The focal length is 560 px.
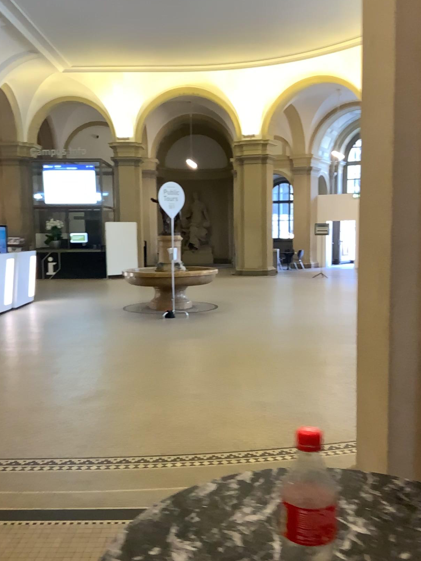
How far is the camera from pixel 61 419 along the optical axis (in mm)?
4512

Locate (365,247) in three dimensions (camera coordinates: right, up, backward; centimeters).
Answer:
(73, 15, -262)

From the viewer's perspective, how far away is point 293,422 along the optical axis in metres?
4.43

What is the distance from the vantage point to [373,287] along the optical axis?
2.58 meters

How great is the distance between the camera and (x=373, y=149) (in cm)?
247

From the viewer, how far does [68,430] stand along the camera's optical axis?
14.1ft

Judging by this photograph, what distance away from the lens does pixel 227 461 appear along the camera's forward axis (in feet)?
12.5

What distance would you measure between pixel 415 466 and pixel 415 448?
8 cm

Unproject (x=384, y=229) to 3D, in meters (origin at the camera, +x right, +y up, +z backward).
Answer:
(0.77, 0.22, -2.45)

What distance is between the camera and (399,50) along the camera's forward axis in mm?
2298

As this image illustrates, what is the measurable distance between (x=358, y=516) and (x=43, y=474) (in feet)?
10.4

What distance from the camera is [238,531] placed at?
2.67 ft

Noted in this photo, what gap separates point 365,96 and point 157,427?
2.90 metres

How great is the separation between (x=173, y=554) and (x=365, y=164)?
7.08 ft

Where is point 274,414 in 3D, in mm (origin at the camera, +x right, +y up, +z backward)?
(527, -1099, -4564)

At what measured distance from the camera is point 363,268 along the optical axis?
2642mm

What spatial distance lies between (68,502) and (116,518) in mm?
350

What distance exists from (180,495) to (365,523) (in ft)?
0.95
